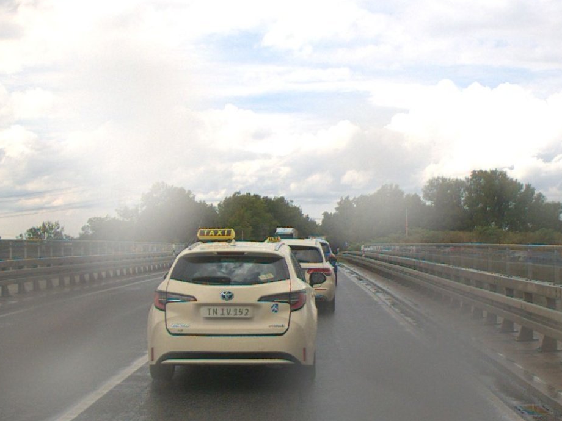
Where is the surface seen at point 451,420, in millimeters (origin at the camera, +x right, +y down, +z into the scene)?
(1443, 1690, 8247)

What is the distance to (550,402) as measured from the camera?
903cm

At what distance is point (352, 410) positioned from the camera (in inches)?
343

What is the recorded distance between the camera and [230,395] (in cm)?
949

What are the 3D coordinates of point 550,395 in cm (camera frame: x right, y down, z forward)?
(257, 168, 926)

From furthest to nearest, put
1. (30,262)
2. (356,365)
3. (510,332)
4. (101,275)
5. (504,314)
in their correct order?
(101,275) > (30,262) > (510,332) > (504,314) > (356,365)

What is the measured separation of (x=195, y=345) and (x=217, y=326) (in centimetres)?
27

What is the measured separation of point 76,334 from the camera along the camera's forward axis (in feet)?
51.3

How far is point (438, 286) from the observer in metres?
21.3

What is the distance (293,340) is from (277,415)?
107 cm

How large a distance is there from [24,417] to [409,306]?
14664 millimetres

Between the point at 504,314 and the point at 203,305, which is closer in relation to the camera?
the point at 203,305

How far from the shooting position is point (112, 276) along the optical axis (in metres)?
35.5

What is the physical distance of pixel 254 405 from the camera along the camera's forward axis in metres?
9.01

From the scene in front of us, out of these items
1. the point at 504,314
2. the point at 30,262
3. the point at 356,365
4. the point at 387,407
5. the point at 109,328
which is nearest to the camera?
the point at 387,407

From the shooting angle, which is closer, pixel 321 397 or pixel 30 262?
pixel 321 397

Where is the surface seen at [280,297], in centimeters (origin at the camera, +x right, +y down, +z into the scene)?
(-1, 81, 958)

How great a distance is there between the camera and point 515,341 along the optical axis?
13.5 m

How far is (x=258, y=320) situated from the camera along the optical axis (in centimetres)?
955

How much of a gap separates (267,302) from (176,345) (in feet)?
3.12

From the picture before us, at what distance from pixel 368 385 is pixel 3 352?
544 centimetres

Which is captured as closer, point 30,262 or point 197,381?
point 197,381

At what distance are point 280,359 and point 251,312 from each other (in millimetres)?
524
